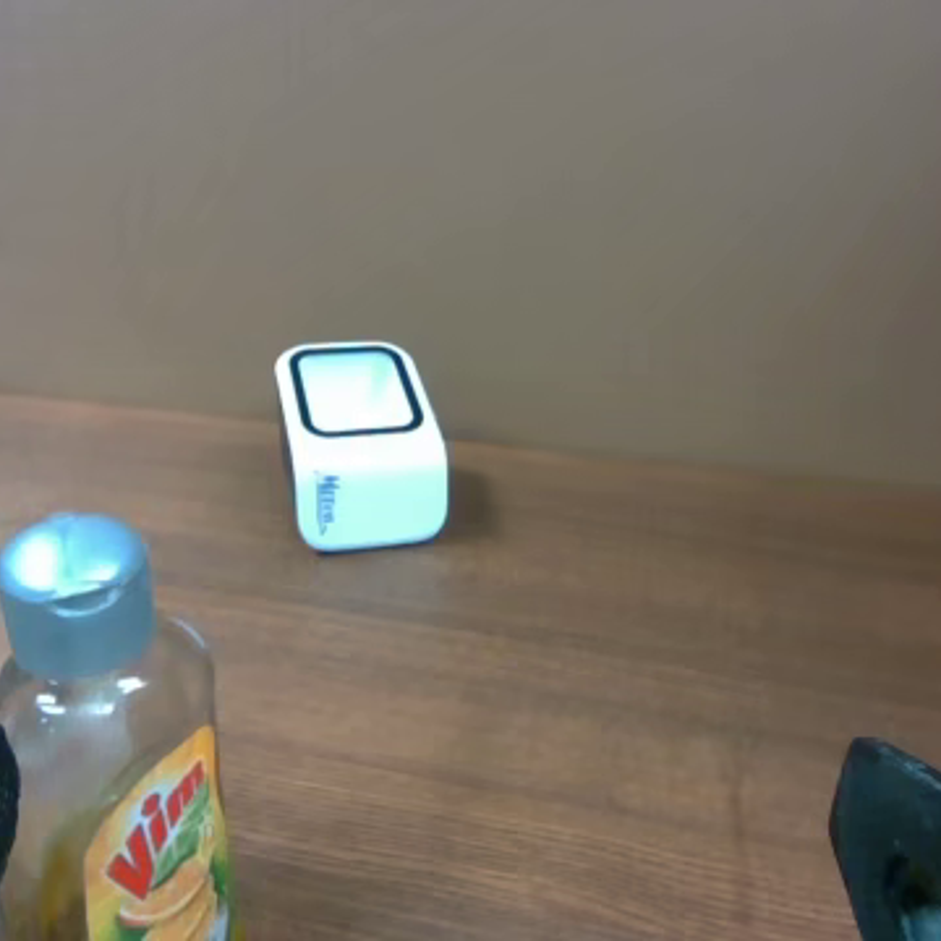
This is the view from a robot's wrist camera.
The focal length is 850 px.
Input: How far is it, along the gripper's heading, from the fingertips to the bottle? Tell me briefly.
Output: 0.08 m.
Input: How far must I translate sideways so my jaws align with the bottle? Tell me briefly.
Output: Something like 0.07 m to the left.
